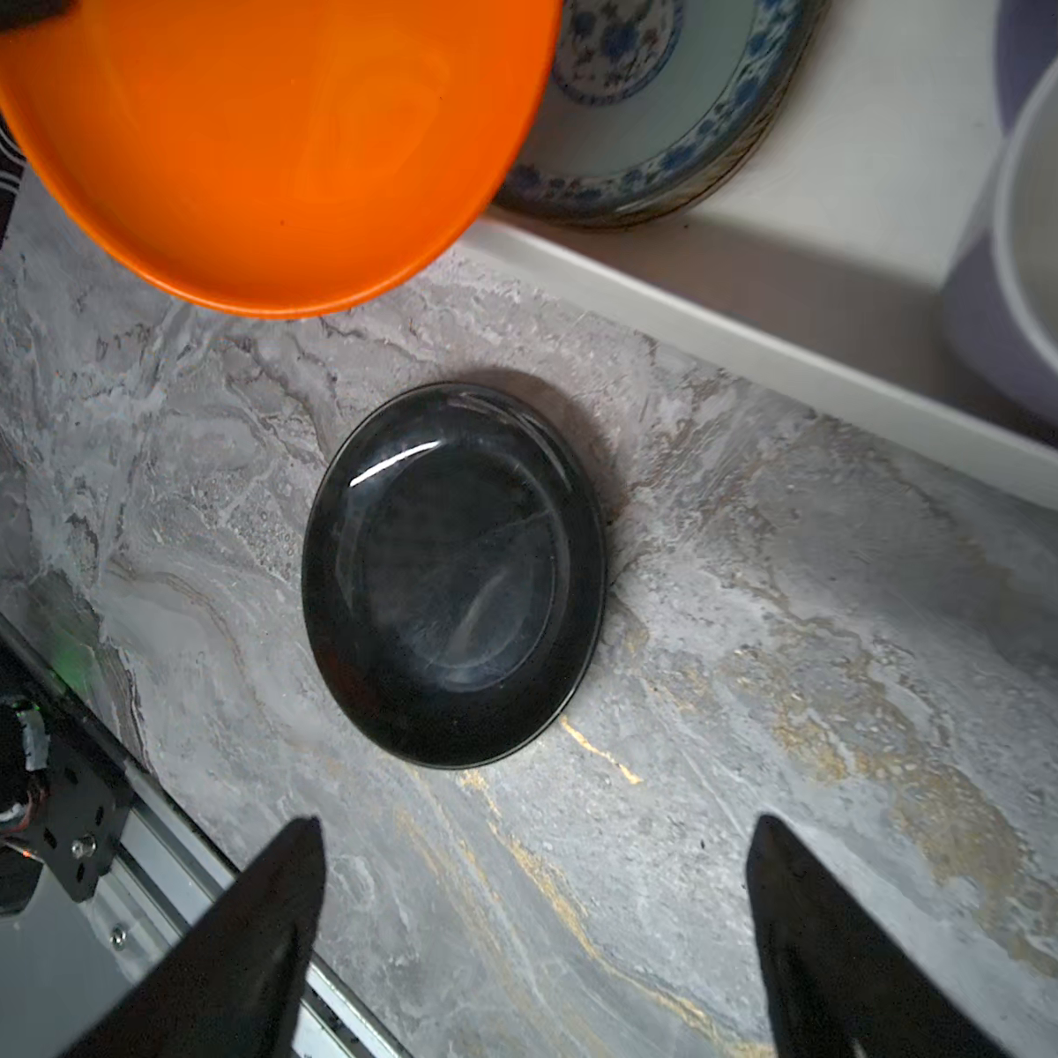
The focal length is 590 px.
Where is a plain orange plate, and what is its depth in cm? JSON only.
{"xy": [277, 148], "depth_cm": 17.4}
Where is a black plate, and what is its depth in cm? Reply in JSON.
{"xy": [453, 538], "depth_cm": 26.6}
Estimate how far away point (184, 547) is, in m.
0.345
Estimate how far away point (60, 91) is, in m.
0.163
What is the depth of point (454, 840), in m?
0.255
